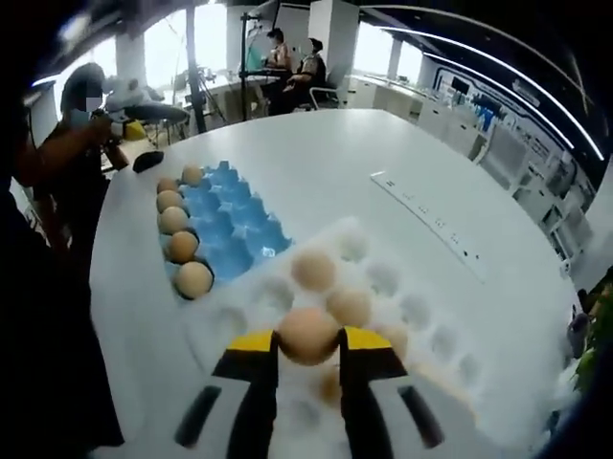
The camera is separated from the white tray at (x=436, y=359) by 14.3 cm.
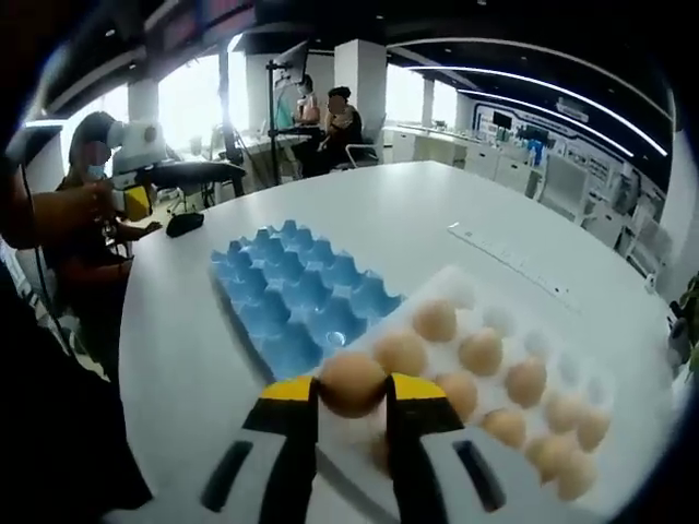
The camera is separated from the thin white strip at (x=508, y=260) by 33.6 cm.
